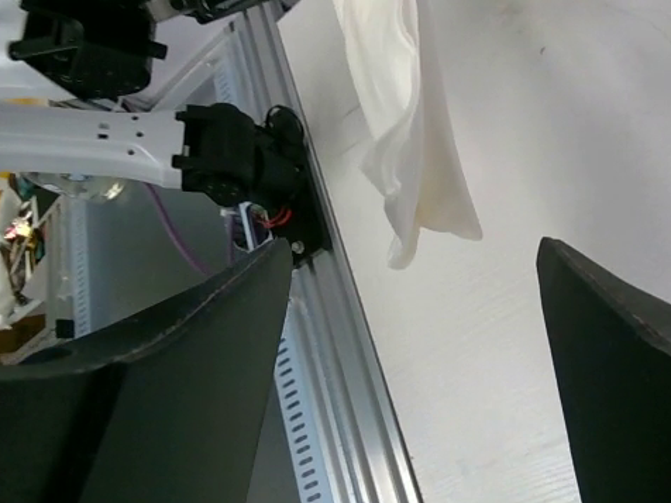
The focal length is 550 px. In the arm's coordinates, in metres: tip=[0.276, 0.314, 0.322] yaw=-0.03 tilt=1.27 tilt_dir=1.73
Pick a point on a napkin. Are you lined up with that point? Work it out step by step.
Napkin: pixel (395, 99)
Going straight down, the gripper lands at: (639, 333)
Offset right in the image ≈ -0.020 m
Offset up in the image ≈ 0.062 m
Image right, in the arm's axes = (cos(yaw), sin(yaw)) = (cos(-0.03), sin(-0.03)) = (1.000, -0.030)
Image up, in the arm's axes = (-sin(yaw), cos(yaw)) = (0.030, 1.000)
Move = offset right × image right + offset up × image up = -0.020 × (1.000, -0.030) + 0.062 × (0.030, 1.000) = (-0.018, 0.063) m
New position = tip + move = (0.276, 0.314) + (-0.018, 0.063) = (0.258, 0.377) m
Distance to move = √((-0.018)² + 0.063²) = 0.066 m
Lined up (within 0.02 m)? 0.066 ≥ 0.02, so no
